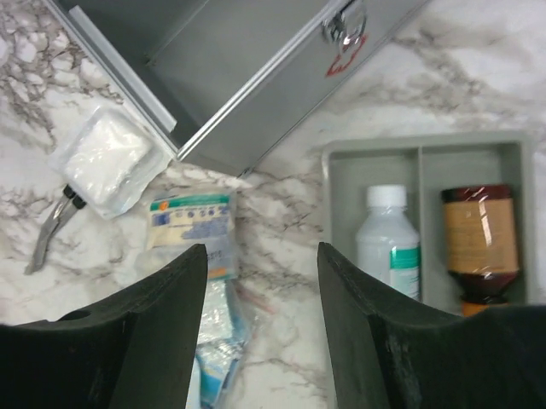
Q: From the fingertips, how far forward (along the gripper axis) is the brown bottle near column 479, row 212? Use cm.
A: Still 5.9 cm.
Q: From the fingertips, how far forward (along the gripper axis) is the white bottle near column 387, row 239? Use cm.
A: Still 5.3 cm.
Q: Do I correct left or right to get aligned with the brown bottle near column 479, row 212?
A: Should be right.
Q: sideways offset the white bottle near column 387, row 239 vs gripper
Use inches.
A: For the white bottle near column 387, row 239: 3.4 in right.
